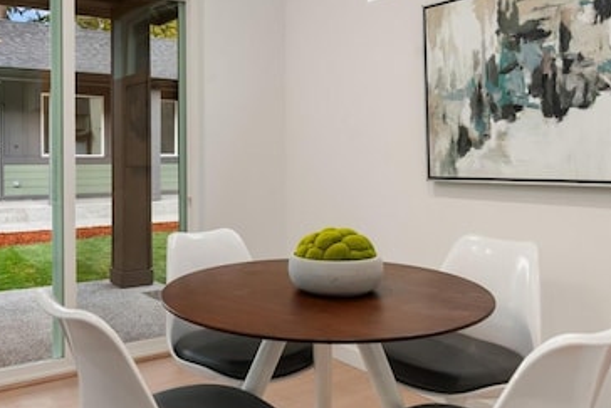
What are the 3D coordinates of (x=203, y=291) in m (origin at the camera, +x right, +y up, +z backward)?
(-0.33, -0.28, -1.81)

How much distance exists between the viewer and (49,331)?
3.16 metres

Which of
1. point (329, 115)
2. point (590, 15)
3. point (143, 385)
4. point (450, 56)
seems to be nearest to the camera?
point (143, 385)

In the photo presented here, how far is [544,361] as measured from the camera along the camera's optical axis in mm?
1067

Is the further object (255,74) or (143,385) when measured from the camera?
(255,74)

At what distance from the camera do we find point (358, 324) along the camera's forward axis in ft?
4.82

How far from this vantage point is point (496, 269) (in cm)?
228

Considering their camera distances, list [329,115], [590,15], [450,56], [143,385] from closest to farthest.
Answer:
[143,385], [590,15], [450,56], [329,115]

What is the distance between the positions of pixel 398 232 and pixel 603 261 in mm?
1070

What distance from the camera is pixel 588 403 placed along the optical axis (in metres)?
1.19

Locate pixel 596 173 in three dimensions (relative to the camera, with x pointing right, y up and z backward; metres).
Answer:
(1.12, 0.12, -2.37)

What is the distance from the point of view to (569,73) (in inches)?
95.7

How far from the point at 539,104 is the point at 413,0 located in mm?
941

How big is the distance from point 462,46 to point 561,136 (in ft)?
2.17

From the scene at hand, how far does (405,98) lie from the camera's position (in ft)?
10.4

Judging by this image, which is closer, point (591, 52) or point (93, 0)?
point (591, 52)

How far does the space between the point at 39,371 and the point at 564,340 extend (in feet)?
9.38

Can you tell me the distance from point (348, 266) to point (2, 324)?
2.32 meters

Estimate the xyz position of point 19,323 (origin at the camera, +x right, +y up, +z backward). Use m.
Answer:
(-1.63, -0.68, -3.11)

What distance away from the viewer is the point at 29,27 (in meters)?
3.00

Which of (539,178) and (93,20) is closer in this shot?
(539,178)

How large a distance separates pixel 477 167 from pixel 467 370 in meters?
1.16

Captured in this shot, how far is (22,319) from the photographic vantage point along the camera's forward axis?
312 cm
